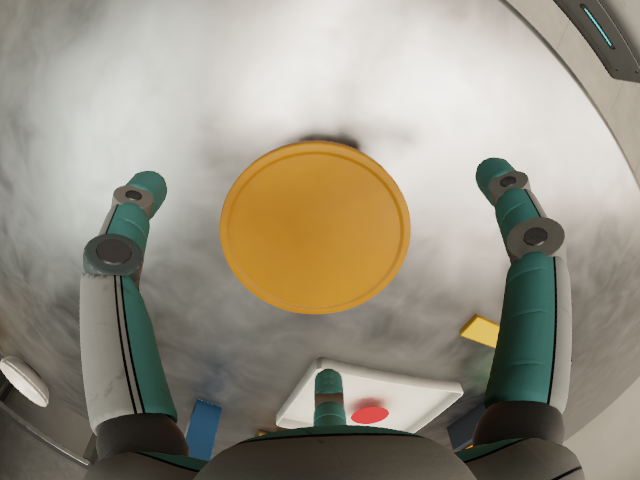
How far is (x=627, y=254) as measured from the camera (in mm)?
257

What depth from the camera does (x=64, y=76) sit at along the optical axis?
0.532ft

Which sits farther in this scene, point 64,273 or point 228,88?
point 64,273

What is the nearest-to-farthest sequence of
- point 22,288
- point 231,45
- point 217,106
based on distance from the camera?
point 231,45 → point 217,106 → point 22,288

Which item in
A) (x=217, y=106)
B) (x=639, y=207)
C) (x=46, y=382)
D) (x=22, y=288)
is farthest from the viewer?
(x=46, y=382)

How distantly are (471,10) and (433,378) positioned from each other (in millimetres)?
403

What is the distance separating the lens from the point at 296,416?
37.5 cm

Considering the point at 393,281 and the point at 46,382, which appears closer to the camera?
the point at 393,281

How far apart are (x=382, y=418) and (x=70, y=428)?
2912mm

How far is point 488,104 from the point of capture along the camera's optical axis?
18.7 cm

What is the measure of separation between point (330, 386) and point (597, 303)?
0.423m

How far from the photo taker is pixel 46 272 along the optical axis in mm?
261

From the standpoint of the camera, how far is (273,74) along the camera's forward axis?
180 mm

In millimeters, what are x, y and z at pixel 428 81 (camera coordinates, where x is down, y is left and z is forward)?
(-114, -78, 182)

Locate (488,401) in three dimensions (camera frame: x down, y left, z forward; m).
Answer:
(0.040, -0.041, 0.057)

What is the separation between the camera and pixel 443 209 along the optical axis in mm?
229

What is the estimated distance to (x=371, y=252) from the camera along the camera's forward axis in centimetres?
19.2

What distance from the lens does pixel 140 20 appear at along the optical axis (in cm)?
15.1

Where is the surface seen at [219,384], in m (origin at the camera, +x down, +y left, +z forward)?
(0.191, 0.133, 0.343)

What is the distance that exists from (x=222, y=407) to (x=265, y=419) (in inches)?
2.68

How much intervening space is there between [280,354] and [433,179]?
239mm

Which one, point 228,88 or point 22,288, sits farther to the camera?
point 22,288

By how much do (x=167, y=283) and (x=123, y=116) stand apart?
0.533 feet
